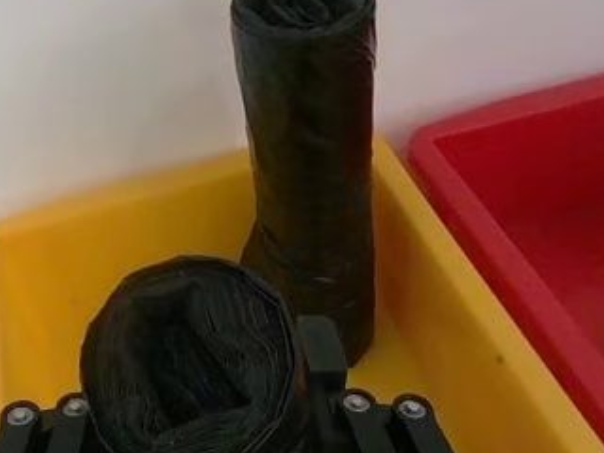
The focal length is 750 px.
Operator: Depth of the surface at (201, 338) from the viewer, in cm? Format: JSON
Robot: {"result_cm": 14.8}
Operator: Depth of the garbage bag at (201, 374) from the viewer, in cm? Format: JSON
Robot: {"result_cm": 14.5}
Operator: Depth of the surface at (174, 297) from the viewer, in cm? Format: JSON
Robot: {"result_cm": 15.0}
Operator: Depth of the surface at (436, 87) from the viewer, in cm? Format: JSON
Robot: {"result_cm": 34.8}
